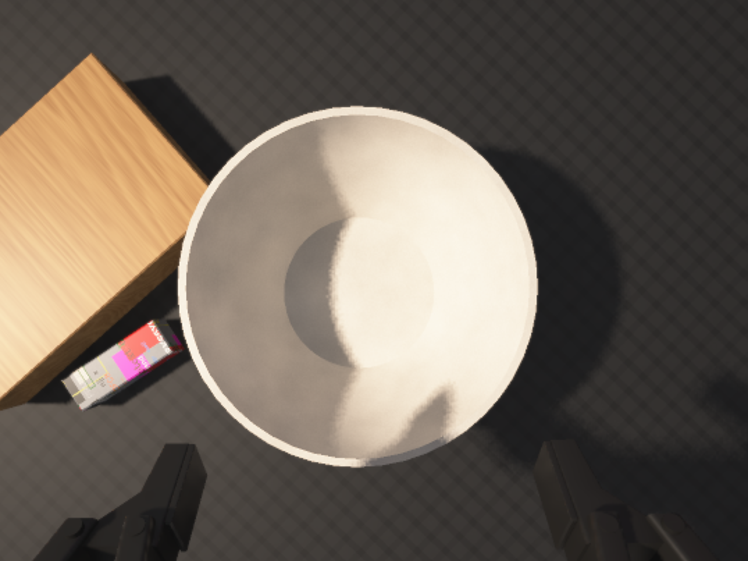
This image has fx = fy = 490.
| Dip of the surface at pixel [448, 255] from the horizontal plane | 57° |
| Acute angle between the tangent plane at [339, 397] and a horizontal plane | 59° |
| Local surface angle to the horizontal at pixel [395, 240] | 0° |
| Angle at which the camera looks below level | 87° |
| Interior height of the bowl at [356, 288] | 63 millimeters |
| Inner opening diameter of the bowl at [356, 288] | 141 millimeters |
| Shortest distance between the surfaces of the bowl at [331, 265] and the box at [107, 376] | 45 millimeters |
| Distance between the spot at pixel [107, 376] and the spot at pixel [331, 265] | 132 millimeters |
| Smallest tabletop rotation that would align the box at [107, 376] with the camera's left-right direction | 33° |
